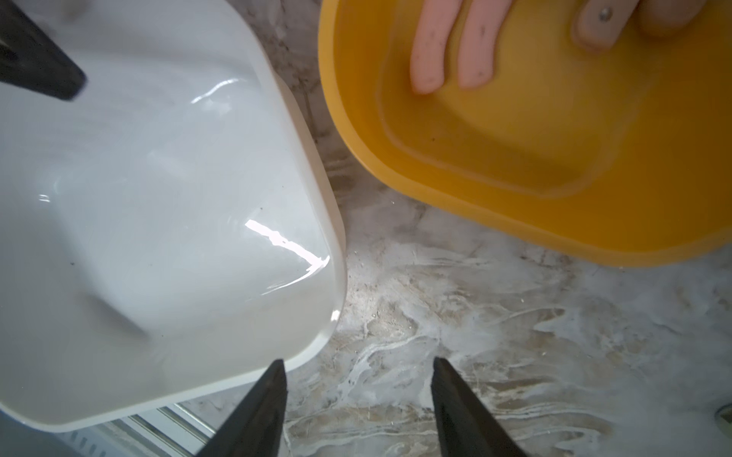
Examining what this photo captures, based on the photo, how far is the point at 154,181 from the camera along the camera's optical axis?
0.587ft

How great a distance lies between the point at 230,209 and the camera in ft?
0.58

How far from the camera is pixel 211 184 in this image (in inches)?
6.89

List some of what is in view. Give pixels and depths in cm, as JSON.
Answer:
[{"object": "yellow tub", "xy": [515, 221], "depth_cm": 9.5}]

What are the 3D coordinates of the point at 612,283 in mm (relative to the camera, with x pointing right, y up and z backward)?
(154, -32, -157)

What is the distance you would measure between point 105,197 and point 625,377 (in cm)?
37.9

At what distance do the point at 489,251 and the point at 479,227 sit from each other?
1.6cm

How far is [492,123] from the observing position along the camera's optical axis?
0.14 meters

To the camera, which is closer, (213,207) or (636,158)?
(636,158)

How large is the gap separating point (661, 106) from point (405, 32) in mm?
132

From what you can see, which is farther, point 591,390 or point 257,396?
point 591,390

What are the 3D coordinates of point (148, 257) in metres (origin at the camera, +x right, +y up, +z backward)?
(-0.161, -0.021, -0.194)

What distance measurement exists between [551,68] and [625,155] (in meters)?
0.06

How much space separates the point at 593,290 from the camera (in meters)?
0.16

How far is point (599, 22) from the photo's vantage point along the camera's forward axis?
0.398 feet

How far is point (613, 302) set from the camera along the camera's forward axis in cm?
16.0

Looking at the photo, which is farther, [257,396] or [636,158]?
[636,158]

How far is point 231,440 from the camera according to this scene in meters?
0.06
